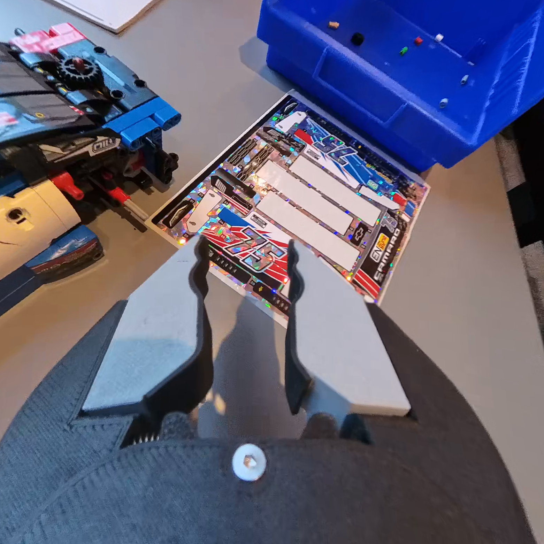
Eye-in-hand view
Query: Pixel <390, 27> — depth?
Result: 37.9 cm
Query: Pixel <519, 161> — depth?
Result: 34.4 cm
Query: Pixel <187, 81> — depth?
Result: 23.4 cm
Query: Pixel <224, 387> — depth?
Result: 15.3 cm
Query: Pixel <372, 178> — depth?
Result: 25.7 cm
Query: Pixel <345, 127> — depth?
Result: 27.4 cm
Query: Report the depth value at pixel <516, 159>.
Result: 34.7 cm
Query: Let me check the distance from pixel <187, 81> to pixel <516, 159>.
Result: 37.0 cm
